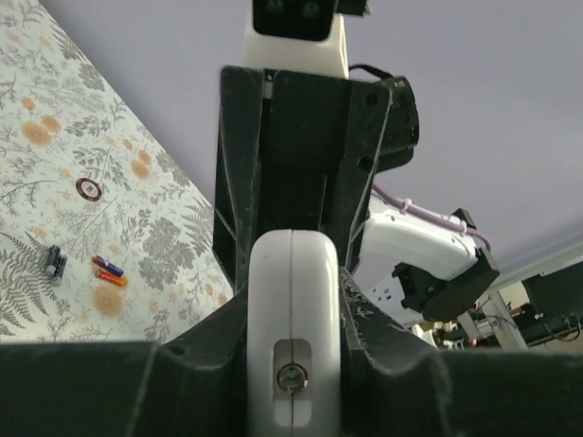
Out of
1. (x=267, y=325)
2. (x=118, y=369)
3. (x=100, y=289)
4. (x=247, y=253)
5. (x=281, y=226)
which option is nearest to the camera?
(x=118, y=369)

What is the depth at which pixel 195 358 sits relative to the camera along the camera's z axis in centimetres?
6.8

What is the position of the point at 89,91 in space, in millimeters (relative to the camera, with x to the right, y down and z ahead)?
(-362, -228, 745)

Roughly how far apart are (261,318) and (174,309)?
24.30 inches

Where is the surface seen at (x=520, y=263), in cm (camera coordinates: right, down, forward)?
(50.0, 9.8, 86.2)

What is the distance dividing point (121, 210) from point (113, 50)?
0.346 metres

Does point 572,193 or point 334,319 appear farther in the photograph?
point 572,193

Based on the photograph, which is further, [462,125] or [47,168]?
[462,125]

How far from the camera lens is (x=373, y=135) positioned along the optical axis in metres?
0.203

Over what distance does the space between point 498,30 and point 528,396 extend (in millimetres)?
808

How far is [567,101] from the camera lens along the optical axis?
2.339 ft

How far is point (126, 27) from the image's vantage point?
0.777m

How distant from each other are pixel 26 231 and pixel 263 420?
54.7 centimetres

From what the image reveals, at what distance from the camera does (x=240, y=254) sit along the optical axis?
0.184 metres

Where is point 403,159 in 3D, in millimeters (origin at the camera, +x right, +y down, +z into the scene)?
(92, -48, 330)

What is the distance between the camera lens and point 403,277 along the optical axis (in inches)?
21.02

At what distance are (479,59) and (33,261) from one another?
0.756m

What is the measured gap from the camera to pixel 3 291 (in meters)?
0.457

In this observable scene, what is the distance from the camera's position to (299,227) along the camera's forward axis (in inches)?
9.21

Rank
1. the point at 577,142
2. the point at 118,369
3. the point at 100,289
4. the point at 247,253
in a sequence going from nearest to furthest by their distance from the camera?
the point at 118,369
the point at 247,253
the point at 100,289
the point at 577,142

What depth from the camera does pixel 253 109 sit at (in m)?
0.200

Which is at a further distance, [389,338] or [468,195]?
[468,195]

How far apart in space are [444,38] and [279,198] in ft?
2.054
